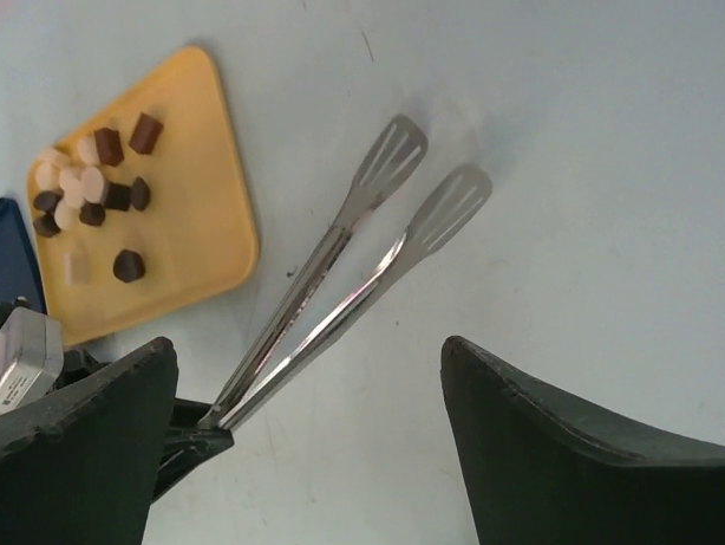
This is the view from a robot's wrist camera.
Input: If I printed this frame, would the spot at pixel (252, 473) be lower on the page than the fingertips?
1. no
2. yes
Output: 2.
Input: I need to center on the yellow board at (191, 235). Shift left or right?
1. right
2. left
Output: 2.
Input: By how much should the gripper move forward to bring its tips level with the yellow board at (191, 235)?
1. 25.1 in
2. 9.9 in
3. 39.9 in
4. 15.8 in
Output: 2.
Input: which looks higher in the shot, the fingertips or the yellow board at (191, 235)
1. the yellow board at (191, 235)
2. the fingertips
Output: 1.
